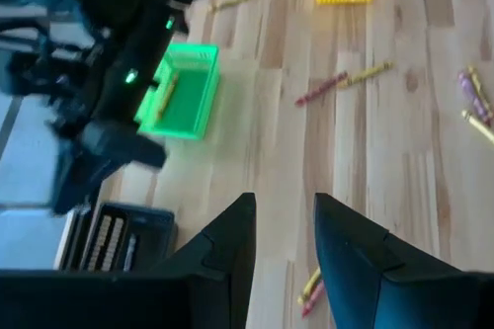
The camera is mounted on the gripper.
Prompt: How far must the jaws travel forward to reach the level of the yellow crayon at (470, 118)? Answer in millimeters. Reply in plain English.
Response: Along the tool axis, the yellow crayon at (470, 118) sits beyond the tool tip by 333 millimeters.

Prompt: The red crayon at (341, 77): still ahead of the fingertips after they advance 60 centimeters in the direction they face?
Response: no

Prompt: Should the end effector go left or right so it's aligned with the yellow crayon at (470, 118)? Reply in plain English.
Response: In the photo, the yellow crayon at (470, 118) is found to the right of the gripper.

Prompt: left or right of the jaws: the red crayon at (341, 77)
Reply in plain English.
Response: To reach the red crayon at (341, 77), the hand has to go right.

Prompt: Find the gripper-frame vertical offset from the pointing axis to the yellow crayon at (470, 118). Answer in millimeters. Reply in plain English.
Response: The up/down move of the end effector in its own frame that lines it up with the yellow crayon at (470, 118) is 48 millimeters down.

